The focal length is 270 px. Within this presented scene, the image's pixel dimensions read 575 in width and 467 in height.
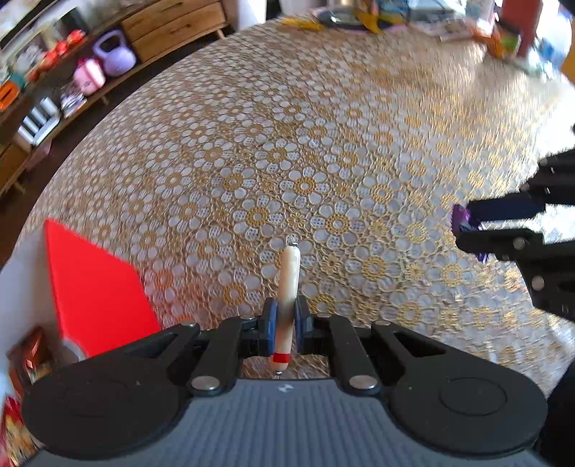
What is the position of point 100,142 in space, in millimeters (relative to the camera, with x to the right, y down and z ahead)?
(-267, -141, 304)

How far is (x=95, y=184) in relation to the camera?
0.888 feet

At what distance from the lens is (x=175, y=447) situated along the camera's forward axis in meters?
0.040

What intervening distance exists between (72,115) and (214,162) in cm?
141.9

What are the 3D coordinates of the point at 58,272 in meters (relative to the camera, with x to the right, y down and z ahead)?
(-0.127, 0.018, 0.110)

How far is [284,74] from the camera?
0.295 meters

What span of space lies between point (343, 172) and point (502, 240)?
146 mm

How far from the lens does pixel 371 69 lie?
284mm

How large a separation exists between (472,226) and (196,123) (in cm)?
29.0

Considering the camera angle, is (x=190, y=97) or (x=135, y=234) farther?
(x=190, y=97)

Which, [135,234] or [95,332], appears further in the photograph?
[135,234]

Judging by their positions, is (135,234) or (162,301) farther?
(135,234)

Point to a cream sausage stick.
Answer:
(289, 273)

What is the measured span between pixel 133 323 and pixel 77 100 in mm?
1480

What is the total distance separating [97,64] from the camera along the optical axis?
0.894 metres

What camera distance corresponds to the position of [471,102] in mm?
248

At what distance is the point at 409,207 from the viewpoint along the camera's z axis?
205 millimetres

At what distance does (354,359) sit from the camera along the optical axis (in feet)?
0.224
